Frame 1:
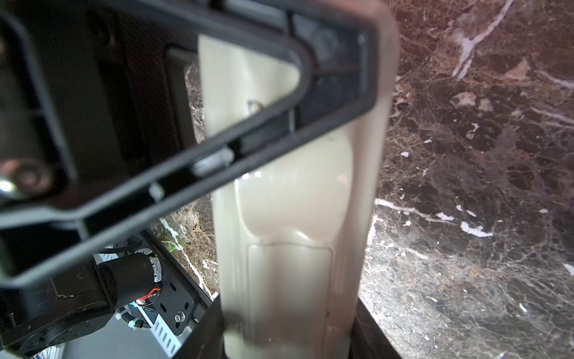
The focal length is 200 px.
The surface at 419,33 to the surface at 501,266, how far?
19.8 cm.
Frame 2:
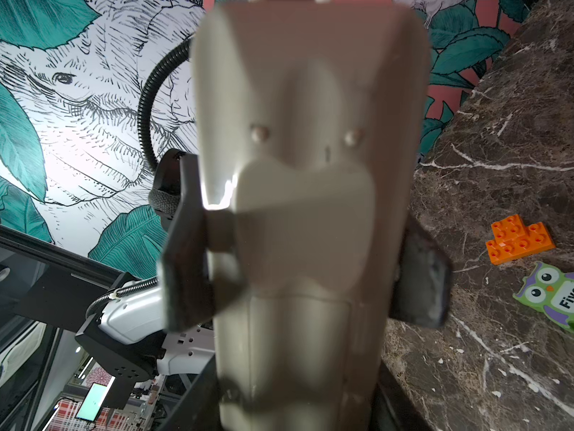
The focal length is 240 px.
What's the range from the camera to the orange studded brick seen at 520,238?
29.6 cm.
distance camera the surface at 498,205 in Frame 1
16.0 cm.
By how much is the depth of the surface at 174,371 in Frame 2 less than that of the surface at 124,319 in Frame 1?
25.7 cm.
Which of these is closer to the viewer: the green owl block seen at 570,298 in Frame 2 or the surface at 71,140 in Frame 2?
The green owl block seen at 570,298 in Frame 2.
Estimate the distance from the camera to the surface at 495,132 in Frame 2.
41.4 cm.
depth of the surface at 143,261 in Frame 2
64.0 cm.
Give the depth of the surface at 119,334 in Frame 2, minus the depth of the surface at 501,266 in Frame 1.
14.3 cm.
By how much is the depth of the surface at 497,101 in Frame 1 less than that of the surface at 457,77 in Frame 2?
39.7 cm.
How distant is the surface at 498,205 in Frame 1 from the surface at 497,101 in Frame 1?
7.8 cm.
